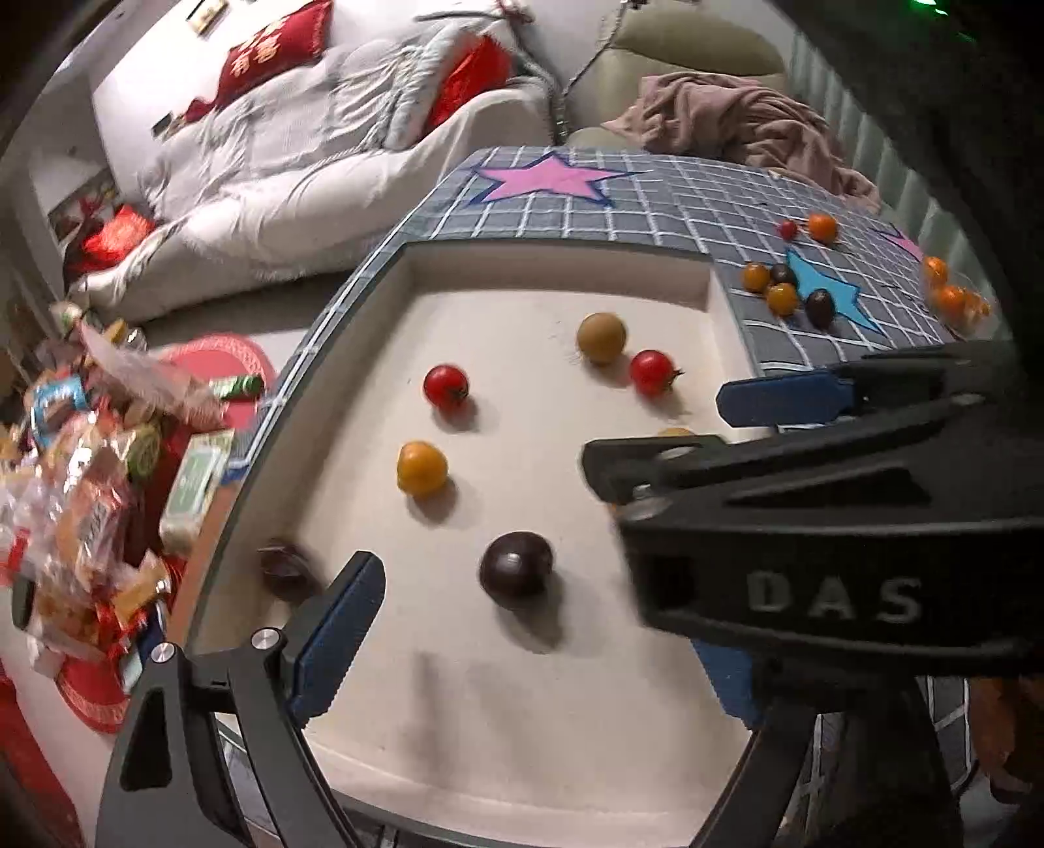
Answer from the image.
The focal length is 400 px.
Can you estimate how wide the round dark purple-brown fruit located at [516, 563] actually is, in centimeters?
I'd say 2.6 cm.
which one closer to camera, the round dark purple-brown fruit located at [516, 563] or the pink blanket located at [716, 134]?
Should be the round dark purple-brown fruit.
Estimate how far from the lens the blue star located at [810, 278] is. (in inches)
Depth: 10.5 in.
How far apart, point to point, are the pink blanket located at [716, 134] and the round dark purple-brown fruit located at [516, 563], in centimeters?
approx 106.4 cm
